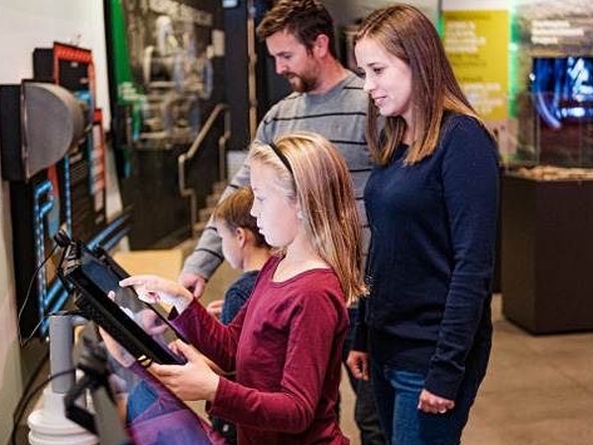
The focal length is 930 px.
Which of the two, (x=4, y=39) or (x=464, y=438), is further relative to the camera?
(x=464, y=438)

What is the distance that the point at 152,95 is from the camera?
290 inches

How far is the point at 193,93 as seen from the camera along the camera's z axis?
29.1 feet

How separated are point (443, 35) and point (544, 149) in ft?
18.3

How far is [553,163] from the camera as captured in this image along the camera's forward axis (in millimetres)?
5964

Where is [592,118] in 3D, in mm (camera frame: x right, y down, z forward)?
(1901, -670, 5906)

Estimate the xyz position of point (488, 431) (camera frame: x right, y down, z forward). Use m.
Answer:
(0.86, 0.94, 4.13)

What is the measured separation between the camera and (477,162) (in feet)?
6.60

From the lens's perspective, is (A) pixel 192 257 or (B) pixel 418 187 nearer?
(B) pixel 418 187

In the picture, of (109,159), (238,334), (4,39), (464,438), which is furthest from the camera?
(109,159)

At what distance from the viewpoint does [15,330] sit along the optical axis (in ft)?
11.6

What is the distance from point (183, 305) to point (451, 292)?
584 millimetres

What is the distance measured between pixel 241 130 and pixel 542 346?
5.40 m

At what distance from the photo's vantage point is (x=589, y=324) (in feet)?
19.1

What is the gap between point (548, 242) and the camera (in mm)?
5702

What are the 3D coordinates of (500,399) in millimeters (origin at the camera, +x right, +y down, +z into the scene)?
(1018, 882, 4591)

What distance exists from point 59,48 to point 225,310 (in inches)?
81.7

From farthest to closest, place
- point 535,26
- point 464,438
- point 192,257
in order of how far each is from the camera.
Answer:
1. point 535,26
2. point 464,438
3. point 192,257

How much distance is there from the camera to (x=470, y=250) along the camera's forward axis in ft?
6.57

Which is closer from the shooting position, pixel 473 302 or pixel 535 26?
pixel 473 302

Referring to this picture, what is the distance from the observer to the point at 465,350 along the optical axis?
6.58 feet

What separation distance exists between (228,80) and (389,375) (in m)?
8.25

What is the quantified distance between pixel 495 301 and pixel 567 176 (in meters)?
1.49
